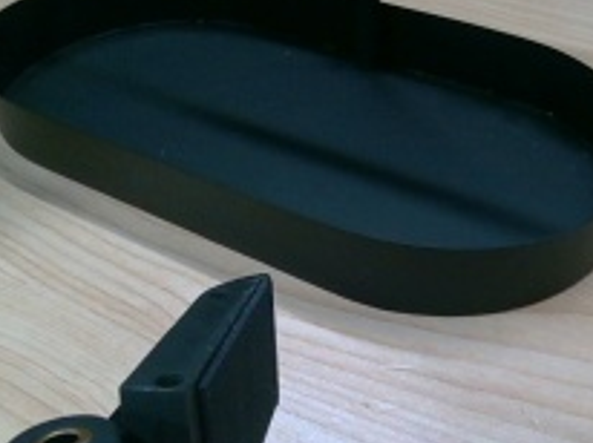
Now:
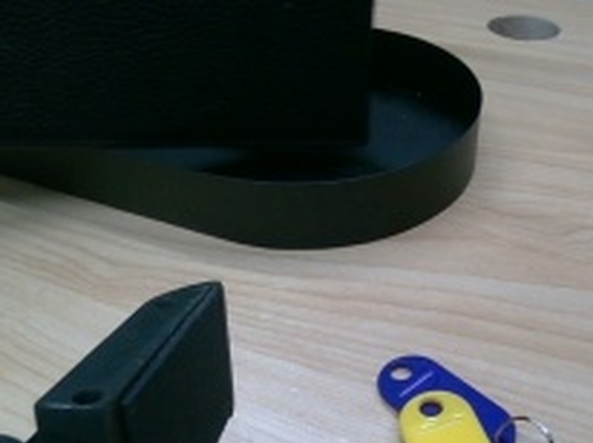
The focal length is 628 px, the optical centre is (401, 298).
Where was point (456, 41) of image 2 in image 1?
[584, 46]
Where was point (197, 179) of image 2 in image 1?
[310, 226]
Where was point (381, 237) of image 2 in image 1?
[517, 306]
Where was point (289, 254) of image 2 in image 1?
[408, 320]
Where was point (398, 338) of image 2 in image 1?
out of view
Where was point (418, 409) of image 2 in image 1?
out of view
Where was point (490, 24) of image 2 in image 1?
out of view
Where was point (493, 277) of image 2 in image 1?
out of view
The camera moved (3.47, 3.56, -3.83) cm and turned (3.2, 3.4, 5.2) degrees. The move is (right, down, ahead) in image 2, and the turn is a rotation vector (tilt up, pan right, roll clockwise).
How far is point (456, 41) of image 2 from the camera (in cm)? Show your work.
Match in image 1: (584, 46)
Lens distortion: small
Corrected for the turn = (584, 46) rotated by (-3.2, -3.4, -5.2) degrees = (520, 76)
Shift in x = 520 - 456 = 64 px
Pixels from centre = 520 - 401 = 119 px
Depth = (focal length * move right - pixels from centre * move ahead) / shift = (628 * 3.47 - 119 * (-3.83)) / 64 = (2179.16 - (-455.77)) / 64 = 2634.93 / 64 = 41.2 cm
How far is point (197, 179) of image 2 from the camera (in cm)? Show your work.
Match in image 1: (310, 226)
Lens distortion: small
Corrected for the turn = (310, 226) rotated by (-3.2, -3.4, -5.2) degrees = (267, 271)
Shift in y = 271 - 179 = 92 px
Pixels from centre = 271 - 298 = -27 px
Depth = (focal length * move down - pixels from centre * move ahead) / shift = (628 * 3.56 - (-27) * (-3.83)) / 92 = (2235.68 - 103.41) / 92 = 2132.27 / 92 = 23.2 cm
